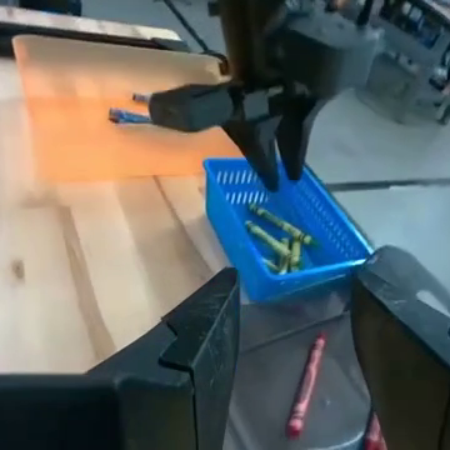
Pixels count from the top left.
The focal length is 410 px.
In the gripper's own coordinates, how far up or down is the red crayon at (315, 354) from its approach axis? Roughly is fine.
Answer: down 158 millimeters
Relative to the gripper, how far over to the left or right is the red crayon at (315, 354)? Roughly is fine.
Answer: right 29 millimeters
